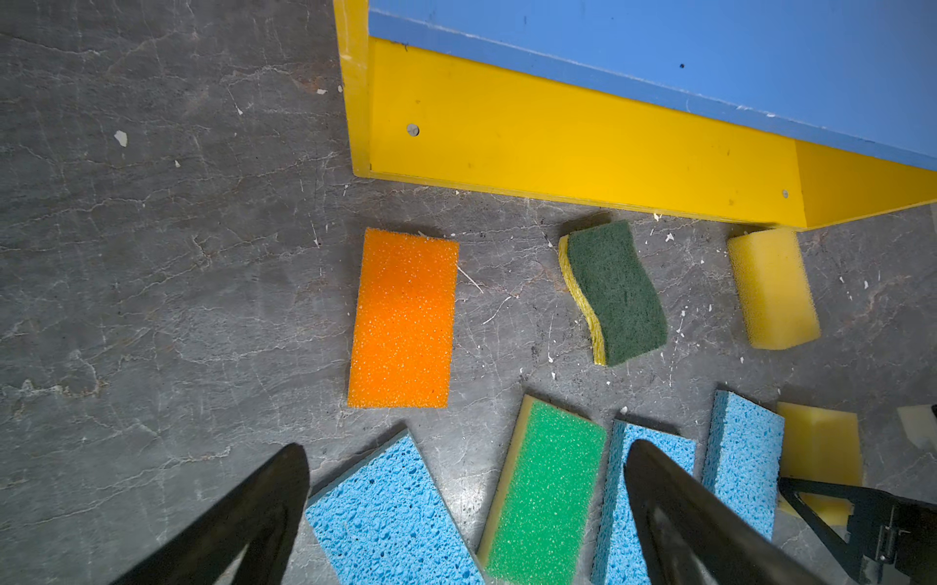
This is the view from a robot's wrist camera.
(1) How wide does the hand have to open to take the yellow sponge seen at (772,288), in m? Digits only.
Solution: 0.070
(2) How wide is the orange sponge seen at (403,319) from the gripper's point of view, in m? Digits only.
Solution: 0.068
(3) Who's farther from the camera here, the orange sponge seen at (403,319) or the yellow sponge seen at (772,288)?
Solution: yellow sponge
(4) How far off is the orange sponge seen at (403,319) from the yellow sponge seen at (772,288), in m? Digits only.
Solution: 0.364
